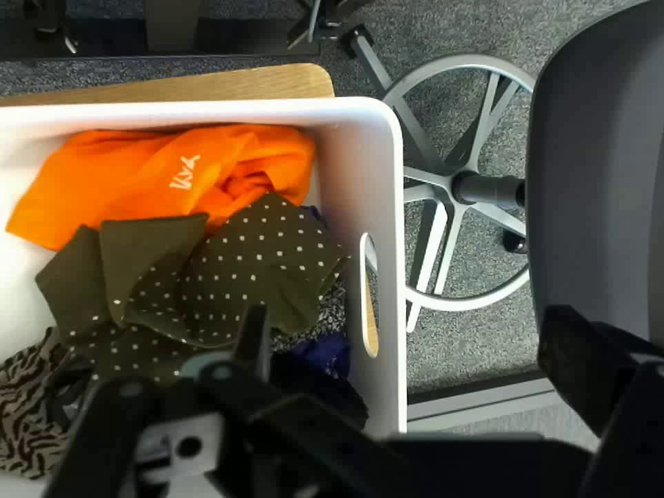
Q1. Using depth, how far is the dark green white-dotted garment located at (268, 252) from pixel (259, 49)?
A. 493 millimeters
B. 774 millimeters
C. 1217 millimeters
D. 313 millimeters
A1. B.

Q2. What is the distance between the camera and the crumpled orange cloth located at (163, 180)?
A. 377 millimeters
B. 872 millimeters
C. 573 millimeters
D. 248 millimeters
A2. A.

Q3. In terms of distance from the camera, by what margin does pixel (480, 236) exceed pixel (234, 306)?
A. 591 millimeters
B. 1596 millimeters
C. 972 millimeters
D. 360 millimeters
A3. C.

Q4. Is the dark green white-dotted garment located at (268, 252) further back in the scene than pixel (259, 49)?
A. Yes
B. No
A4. B.

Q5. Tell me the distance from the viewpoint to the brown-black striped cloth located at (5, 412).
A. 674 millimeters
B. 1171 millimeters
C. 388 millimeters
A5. C.

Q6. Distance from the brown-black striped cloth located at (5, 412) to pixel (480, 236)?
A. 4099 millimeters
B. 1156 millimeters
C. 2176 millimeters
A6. B.

